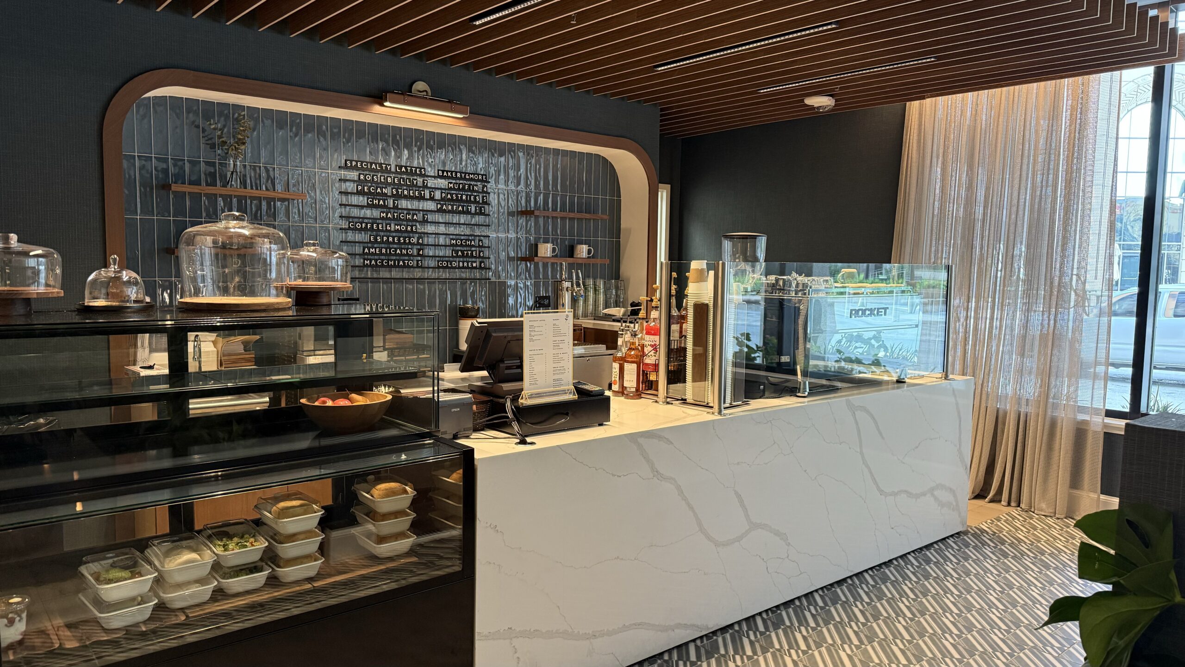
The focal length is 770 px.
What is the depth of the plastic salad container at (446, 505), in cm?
251.8
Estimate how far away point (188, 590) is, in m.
2.07
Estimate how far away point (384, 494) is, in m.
2.38
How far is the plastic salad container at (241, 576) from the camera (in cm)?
217.4
